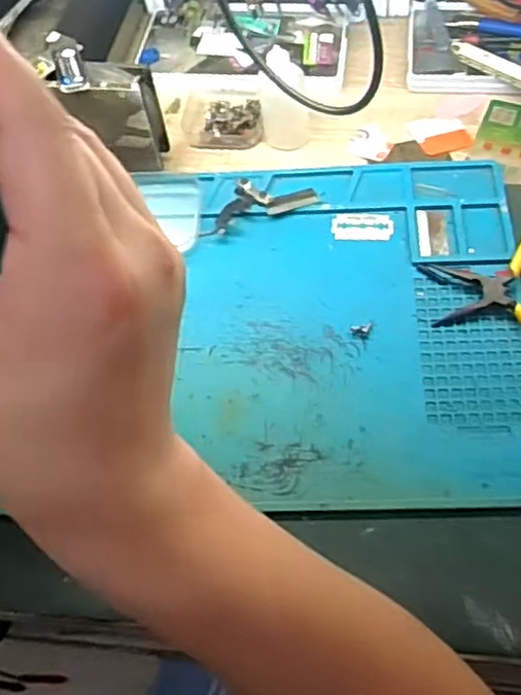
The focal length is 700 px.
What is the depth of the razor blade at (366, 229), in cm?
49.6
